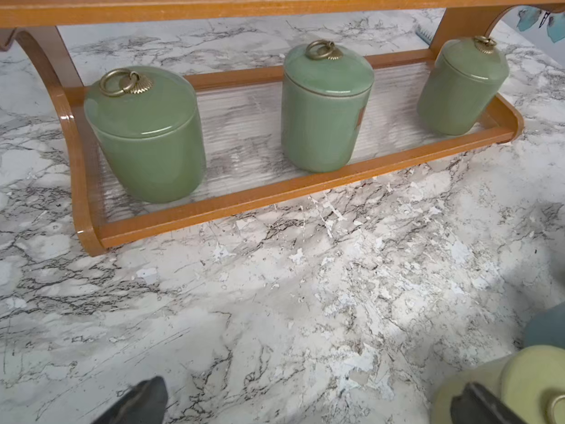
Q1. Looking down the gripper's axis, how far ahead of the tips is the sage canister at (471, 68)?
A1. about 0.285 metres

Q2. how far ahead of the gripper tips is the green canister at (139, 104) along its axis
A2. about 0.160 metres

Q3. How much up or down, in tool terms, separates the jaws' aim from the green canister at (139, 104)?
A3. 0.058 metres up

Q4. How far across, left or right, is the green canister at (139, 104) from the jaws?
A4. 0.115 metres left

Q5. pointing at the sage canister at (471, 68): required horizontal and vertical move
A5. 0.170 metres right, 0.074 metres up

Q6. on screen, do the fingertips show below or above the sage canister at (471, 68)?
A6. below

